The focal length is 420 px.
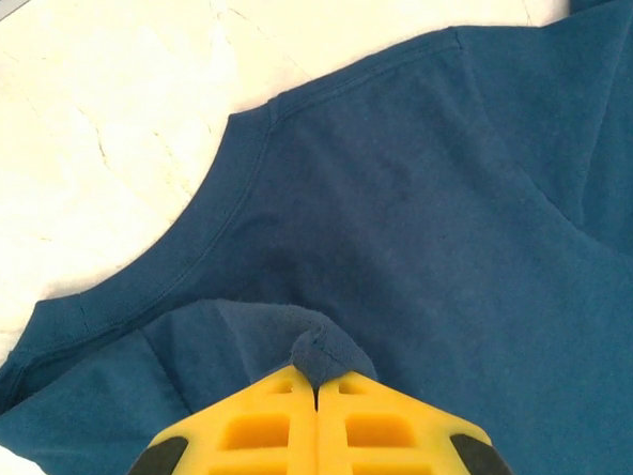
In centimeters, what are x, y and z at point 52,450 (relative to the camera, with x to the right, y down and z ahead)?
(-12.7, 10.3, 20.0)

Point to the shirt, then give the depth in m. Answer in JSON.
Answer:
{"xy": [427, 188], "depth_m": 0.252}

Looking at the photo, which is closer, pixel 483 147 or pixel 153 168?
pixel 153 168

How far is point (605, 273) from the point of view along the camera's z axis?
26.9cm

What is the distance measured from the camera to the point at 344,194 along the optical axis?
0.797ft

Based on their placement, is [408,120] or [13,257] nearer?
[13,257]

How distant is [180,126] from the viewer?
23.0 cm

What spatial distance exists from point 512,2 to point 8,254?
33.4 centimetres

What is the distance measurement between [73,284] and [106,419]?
71 mm

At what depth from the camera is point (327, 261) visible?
0.239 m

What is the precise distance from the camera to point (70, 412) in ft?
0.663

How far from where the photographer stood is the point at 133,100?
0.227 meters

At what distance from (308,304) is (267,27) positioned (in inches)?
6.37

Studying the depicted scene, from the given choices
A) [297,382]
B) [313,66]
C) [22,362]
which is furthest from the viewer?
[313,66]

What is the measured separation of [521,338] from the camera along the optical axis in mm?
257

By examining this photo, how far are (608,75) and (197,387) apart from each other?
12.25 inches

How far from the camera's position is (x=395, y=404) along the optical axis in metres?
0.072

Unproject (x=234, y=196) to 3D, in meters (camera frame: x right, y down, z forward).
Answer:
(-0.045, -0.023, 0.232)
